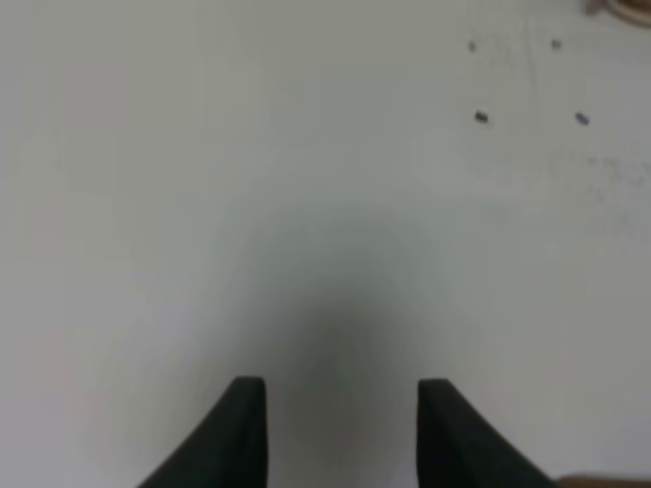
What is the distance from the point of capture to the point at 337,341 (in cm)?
32.5

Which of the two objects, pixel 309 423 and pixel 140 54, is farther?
pixel 140 54

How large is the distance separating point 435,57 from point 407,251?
15.5cm

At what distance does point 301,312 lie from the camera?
33.0 cm

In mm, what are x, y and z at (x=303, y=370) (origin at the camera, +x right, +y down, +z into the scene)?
(-14, 63, 316)

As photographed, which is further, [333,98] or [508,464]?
[333,98]

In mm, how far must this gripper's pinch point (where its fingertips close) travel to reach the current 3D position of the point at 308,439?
188

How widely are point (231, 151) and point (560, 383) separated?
0.750 feet

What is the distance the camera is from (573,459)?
12.13 inches

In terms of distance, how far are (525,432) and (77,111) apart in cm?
31.4

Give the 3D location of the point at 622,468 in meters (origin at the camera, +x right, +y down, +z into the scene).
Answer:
(0.144, 0.109, 0.308)

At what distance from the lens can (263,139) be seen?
383 millimetres

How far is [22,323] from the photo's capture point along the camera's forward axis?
1.023 ft

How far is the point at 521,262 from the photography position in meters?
0.361

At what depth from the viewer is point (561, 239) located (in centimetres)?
37.1

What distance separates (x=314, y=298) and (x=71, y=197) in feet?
0.486

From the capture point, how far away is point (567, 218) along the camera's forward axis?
379mm

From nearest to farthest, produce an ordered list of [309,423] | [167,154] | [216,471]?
[216,471] < [309,423] < [167,154]

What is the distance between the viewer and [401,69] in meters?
0.421

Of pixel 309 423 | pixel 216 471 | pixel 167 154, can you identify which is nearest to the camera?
pixel 216 471

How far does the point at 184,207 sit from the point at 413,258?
5.30 inches

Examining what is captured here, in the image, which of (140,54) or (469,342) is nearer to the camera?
(469,342)

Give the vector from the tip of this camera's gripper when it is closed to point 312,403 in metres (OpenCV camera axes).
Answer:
(-0.013, 0.047, 0.185)

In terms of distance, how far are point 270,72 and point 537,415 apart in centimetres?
26.5

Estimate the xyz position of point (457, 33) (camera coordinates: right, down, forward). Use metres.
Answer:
(0.090, -0.155, 0.446)

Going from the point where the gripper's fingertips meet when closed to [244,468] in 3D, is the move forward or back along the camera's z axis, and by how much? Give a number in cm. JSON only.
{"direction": "back", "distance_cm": 2.5}

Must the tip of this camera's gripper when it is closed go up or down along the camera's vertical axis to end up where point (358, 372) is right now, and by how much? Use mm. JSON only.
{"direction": "down", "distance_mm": 34}
